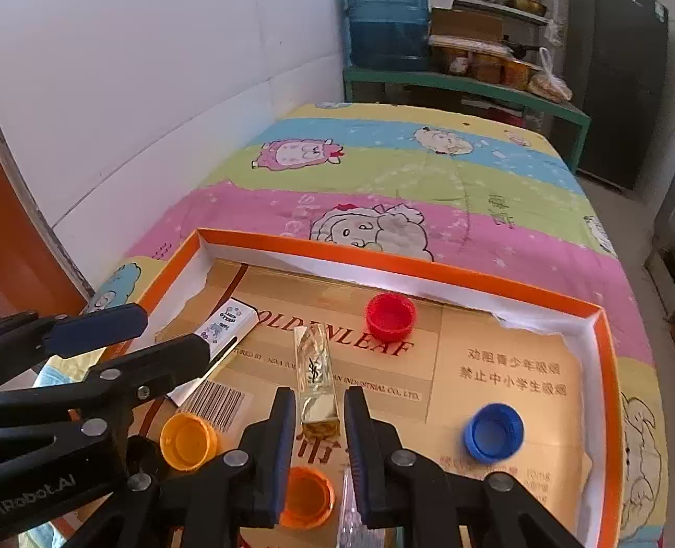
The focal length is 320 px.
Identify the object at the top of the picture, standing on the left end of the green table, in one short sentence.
It is a large blue water jug.
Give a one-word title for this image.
Gripper
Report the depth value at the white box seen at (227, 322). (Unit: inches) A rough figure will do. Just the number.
7
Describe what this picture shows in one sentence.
A black robotic gripper reaches over a shallow orange-rimmed cardboard box holding colourful plastic caps and other small items, set on a brightly striped cartoon-print cloth.
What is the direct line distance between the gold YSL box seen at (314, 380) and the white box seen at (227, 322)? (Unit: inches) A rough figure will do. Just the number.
3
